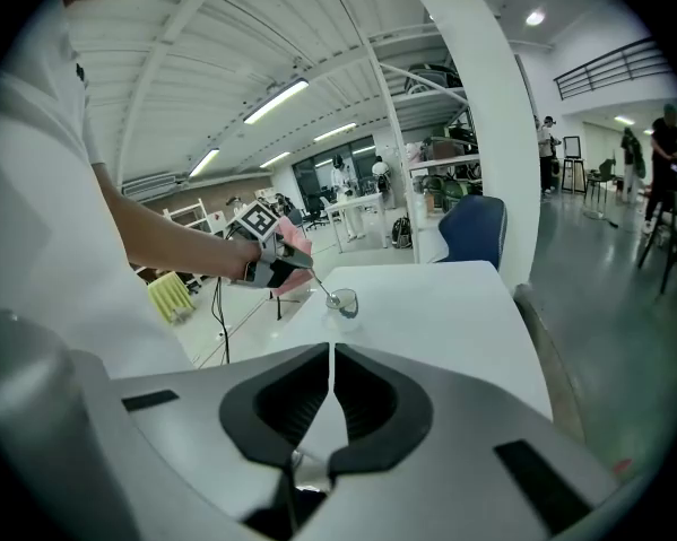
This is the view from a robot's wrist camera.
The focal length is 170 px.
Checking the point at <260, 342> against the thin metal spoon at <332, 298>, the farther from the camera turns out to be the point at <260, 342>.
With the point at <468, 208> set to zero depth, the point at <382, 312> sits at -29.2 centimetres.
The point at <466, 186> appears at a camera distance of 92.8 centimetres.
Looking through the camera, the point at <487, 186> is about 70.5 centimetres away.
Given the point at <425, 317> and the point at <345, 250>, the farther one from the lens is the point at <345, 250>.
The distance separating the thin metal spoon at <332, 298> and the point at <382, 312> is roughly 15.0 centimetres.
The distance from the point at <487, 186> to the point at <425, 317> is 88.8 centimetres.
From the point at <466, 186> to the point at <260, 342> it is 206.6 centimetres.
